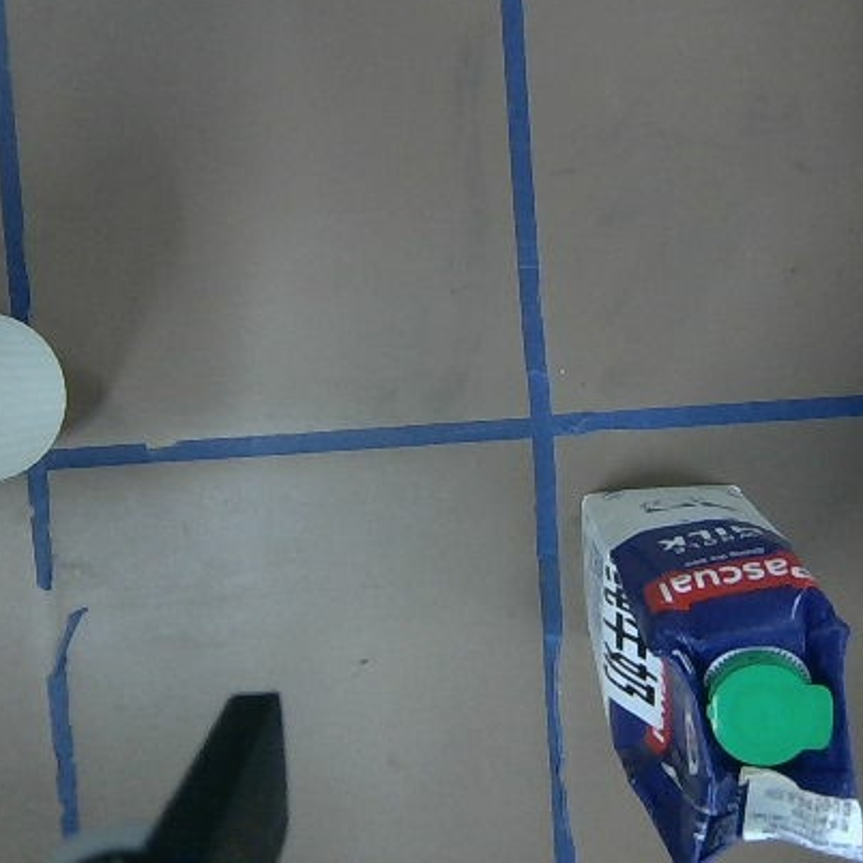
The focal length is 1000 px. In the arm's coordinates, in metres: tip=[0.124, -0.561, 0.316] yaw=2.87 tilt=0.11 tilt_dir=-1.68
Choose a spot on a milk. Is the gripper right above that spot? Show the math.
Milk: at (718, 627)
Where the gripper would land: (546, 464)
Error right in the image ≈ 0.048 m
Error up in the image ≈ -0.028 m
Image right, in the arm's axes = (cos(yaw), sin(yaw)) = (cos(2.87), sin(2.87)) = (-0.963, 0.268)
Image up, in the arm's axes = (-sin(yaw), cos(yaw)) = (-0.268, -0.963)
Move = error right × image right + error up × image up = 0.048 × (-0.963, 0.268) + (-0.028) × (-0.268, -0.963) = (-0.039, 0.040) m
Goal = tip + move = (0.124, -0.561) + (-0.039, 0.040) = (0.085, -0.521) m
Length of the move = √((-0.039)² + 0.040²) = 0.056 m
Lined up (within 0.02 m)? 0.056 ≥ 0.02, so no
